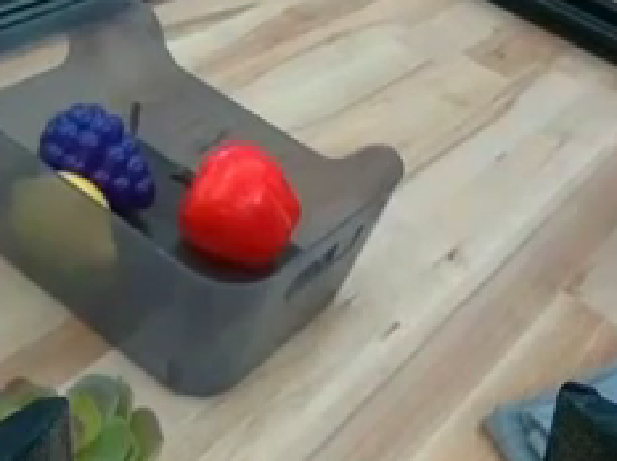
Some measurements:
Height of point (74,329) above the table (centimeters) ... 0
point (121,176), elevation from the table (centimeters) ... 3
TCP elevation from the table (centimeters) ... 22
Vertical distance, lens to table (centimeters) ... 31
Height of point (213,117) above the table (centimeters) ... 4
